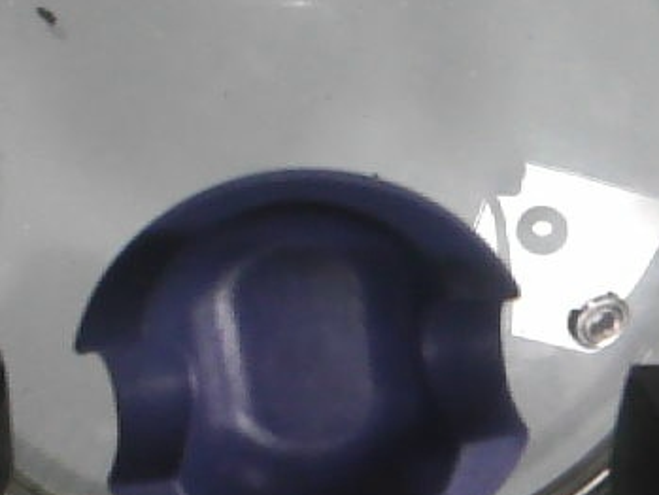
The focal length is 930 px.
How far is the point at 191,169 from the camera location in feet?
0.536

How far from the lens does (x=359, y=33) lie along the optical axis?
15.5cm

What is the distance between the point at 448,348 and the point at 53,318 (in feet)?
0.283

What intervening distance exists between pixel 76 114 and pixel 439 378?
0.079 metres

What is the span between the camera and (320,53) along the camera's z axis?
156 mm

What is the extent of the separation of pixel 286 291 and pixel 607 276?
0.082 meters

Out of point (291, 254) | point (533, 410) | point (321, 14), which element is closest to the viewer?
point (291, 254)

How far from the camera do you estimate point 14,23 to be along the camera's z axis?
15.1 centimetres

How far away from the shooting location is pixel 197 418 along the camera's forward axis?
121 millimetres

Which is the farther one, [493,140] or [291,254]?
[493,140]

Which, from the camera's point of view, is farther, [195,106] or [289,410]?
[195,106]

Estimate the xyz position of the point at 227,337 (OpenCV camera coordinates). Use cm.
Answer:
(-1.3, 1.1, 11.9)

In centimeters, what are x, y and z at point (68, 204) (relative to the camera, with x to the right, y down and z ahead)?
(-4.6, -0.8, 16.5)

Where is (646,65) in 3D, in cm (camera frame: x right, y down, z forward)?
(5.4, -3.1, 16.0)

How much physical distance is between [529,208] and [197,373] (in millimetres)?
77

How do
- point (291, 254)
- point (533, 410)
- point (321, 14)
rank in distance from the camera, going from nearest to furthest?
point (291, 254) < point (321, 14) < point (533, 410)

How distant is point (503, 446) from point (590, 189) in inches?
2.56

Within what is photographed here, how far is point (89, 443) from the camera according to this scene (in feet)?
0.612

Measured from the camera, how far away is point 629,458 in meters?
0.104

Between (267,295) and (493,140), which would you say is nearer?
(267,295)

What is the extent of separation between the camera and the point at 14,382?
0.179 m

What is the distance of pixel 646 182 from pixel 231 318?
8.8 cm

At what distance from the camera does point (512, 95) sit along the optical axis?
0.527 feet
